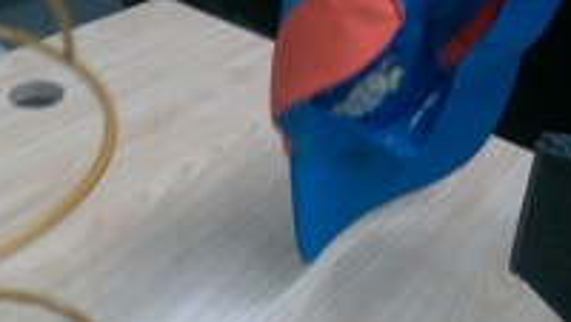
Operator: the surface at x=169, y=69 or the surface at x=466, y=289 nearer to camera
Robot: surface at x=466, y=289
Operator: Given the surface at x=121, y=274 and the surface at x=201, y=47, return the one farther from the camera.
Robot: surface at x=201, y=47
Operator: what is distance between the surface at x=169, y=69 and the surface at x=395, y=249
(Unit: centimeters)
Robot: 28.2
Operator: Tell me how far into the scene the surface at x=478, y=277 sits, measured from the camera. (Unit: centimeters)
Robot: 43.4
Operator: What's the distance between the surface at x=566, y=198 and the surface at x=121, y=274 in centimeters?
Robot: 32.5
